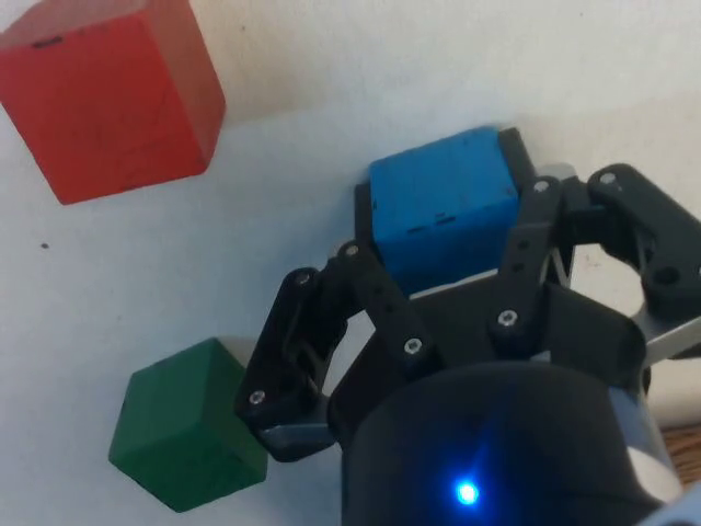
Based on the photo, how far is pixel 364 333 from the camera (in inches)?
12.36

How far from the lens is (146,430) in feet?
0.941

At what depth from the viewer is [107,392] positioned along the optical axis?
0.331 meters

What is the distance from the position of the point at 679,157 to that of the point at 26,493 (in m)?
0.373

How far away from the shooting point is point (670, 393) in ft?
1.153

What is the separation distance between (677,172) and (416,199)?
0.114 meters

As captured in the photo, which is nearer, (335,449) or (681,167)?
(681,167)

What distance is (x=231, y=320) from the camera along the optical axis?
1.003ft

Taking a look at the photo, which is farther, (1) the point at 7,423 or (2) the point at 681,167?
(1) the point at 7,423

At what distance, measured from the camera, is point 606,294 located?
1.005 feet

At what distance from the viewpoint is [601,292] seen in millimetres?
305

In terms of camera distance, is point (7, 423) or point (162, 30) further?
point (7, 423)

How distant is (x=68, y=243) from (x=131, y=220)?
1.18 inches

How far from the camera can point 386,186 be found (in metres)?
0.245

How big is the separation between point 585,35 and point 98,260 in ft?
0.685

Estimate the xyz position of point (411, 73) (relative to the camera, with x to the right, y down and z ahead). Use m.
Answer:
(0.021, -0.072, 0.238)

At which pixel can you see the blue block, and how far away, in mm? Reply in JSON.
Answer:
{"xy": [444, 208], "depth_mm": 222}

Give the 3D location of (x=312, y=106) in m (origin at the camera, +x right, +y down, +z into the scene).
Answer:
(-0.015, -0.061, 0.244)
